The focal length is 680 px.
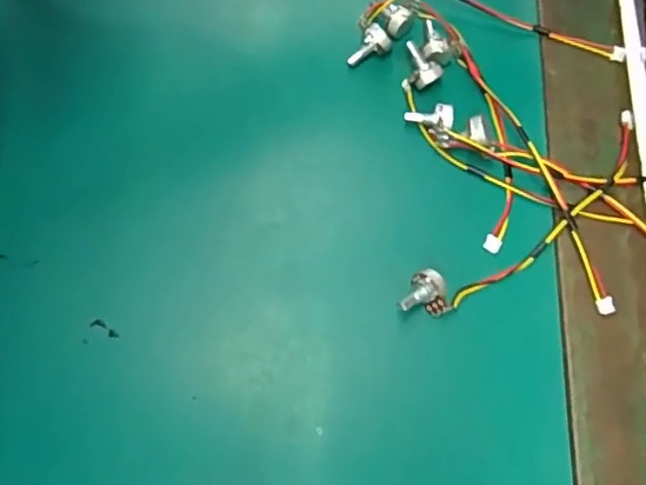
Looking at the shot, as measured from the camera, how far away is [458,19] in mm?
375

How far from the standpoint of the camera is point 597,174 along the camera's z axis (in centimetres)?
33.8

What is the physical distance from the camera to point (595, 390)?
1.025 ft

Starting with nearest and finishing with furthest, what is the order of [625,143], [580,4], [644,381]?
[644,381] → [625,143] → [580,4]

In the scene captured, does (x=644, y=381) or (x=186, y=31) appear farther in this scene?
(x=186, y=31)

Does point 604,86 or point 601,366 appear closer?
point 601,366

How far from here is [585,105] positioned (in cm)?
35.6

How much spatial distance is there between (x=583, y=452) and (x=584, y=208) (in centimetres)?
11.9

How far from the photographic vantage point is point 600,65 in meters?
0.365

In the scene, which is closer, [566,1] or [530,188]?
[530,188]

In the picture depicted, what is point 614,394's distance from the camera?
31.1 centimetres

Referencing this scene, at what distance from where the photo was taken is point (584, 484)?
301 millimetres

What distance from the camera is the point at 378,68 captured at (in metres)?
0.370

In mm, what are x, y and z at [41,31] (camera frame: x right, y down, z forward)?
(-154, -117, 380)

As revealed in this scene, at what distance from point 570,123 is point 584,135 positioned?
10 millimetres

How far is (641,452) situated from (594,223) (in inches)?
4.33

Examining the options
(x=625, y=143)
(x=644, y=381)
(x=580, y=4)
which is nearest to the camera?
(x=644, y=381)

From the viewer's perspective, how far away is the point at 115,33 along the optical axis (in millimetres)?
386

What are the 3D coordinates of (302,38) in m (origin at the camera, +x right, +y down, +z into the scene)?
(-0.010, -0.116, 0.380)

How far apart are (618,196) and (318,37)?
184mm

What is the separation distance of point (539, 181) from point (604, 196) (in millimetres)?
33

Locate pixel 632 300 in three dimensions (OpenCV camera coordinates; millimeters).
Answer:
(151, 28, 323)

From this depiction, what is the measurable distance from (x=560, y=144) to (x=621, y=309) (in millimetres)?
90
